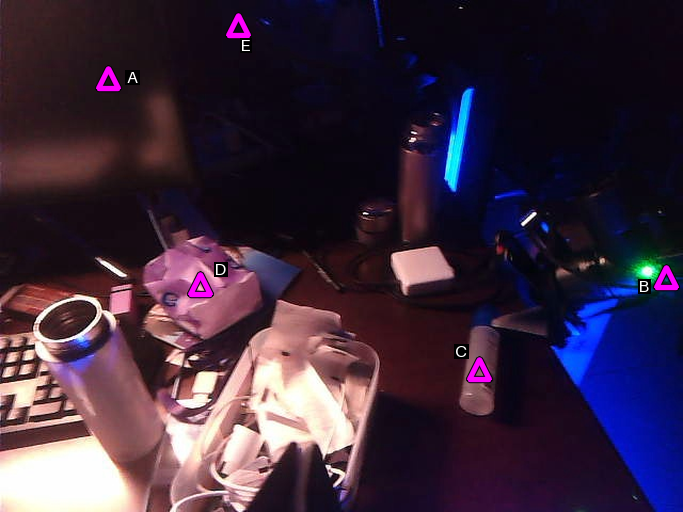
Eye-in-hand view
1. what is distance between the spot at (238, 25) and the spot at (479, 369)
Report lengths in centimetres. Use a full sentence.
A straight line from the spot at (238, 25) to the spot at (479, 369) would be 84.1 cm long.
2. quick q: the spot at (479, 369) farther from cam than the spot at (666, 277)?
Yep
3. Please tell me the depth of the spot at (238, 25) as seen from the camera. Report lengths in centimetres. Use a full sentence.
The spot at (238, 25) appears at a camera distance of 100.7 cm.
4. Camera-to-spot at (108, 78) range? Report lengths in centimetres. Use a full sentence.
Relative to the camera, the spot at (108, 78) sits at a depth of 64.8 cm.
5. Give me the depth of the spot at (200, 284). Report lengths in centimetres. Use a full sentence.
The z-distance from the camera to the spot at (200, 284) is 63.3 cm.
